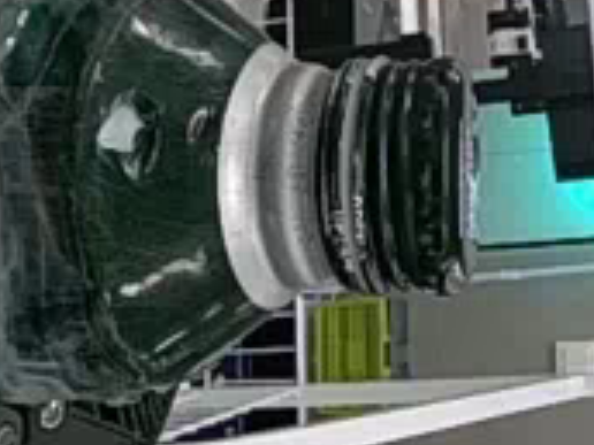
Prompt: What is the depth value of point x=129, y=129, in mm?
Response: That's 111 millimetres.

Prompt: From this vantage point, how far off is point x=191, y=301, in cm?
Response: The depth is 11.8 centimetres.

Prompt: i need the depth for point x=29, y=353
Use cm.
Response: About 11.8 centimetres from the camera.

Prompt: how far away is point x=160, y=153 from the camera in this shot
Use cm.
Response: Looks like 11.2 centimetres.

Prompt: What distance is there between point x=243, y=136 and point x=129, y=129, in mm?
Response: roughly 16 millimetres

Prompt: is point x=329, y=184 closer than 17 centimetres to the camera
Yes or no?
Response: Yes.

